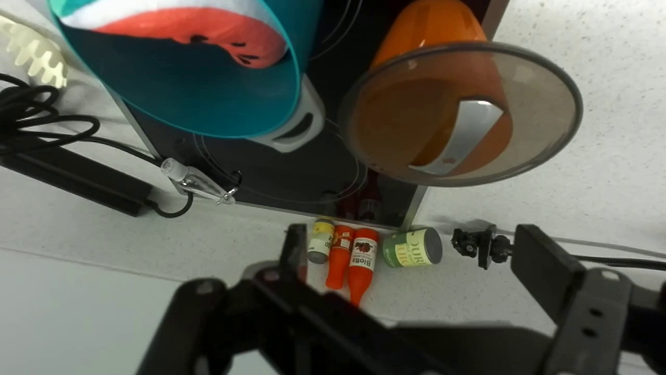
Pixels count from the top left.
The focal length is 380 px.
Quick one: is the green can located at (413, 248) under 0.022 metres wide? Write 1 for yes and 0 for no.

0

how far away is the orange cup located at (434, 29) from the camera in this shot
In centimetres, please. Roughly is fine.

Depth: 17 centimetres.

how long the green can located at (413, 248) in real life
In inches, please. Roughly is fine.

Maybe 3 inches.

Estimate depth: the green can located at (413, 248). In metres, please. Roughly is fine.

Looks like 0.44 metres.

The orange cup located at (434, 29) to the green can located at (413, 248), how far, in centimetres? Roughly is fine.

roughly 30 centimetres

